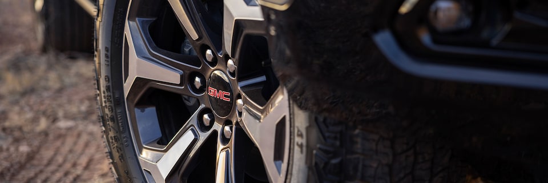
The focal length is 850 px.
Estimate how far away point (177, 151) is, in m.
1.592
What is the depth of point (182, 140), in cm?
158.4
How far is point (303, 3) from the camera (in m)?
1.144
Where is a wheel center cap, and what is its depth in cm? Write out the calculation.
Location: (220, 94)
Edges: (216, 70), (224, 116)
Apparent size = √((224 − 216)² + (116 − 70)²) = 47 px
Physical size ≈ 8.2 cm
Depth = focal length × physical size / apparent size = 850 × 8.2 / 47 = 148.3 cm
